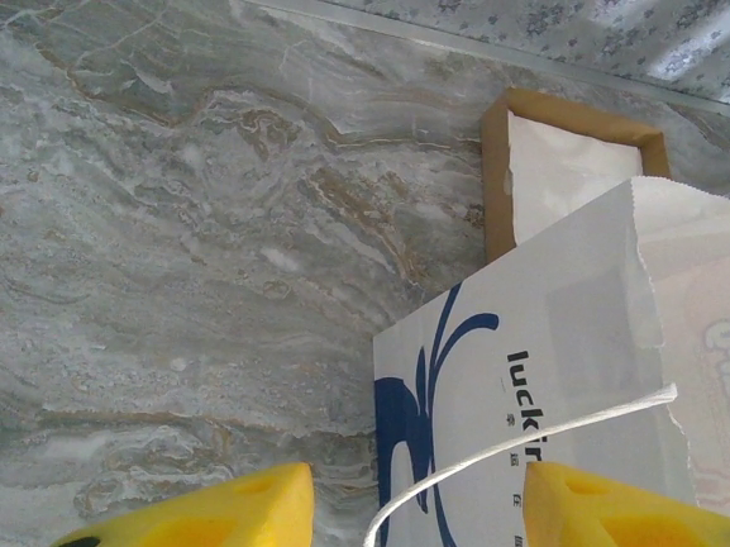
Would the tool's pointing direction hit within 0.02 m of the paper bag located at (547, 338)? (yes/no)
no

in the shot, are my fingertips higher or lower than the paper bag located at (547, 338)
lower

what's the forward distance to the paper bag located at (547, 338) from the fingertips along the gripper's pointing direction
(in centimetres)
10.8 cm

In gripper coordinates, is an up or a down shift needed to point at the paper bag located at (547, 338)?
down

